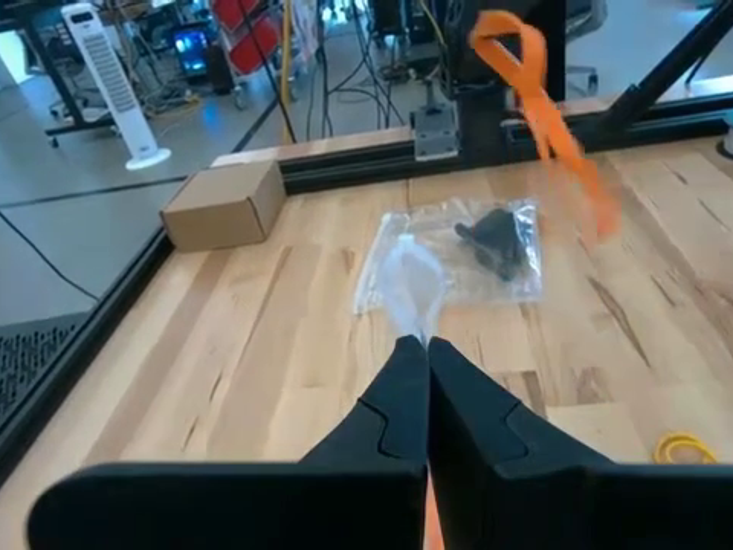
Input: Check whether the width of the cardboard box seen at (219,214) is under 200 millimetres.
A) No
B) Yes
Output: B)
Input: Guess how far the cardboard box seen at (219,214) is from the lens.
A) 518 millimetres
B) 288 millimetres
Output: A)
